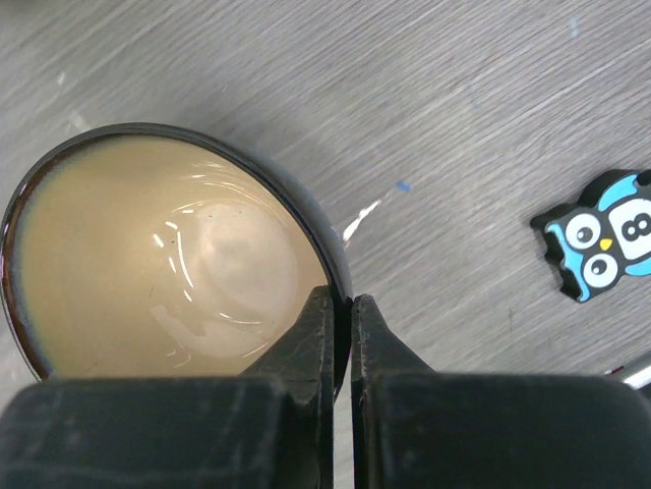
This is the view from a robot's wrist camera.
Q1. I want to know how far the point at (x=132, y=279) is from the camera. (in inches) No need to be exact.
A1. 7

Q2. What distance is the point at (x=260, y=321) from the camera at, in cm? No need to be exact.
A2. 18

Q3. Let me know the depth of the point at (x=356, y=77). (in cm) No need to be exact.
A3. 22

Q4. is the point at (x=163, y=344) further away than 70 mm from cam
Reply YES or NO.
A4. YES

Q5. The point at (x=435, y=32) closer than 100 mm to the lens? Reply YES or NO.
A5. NO

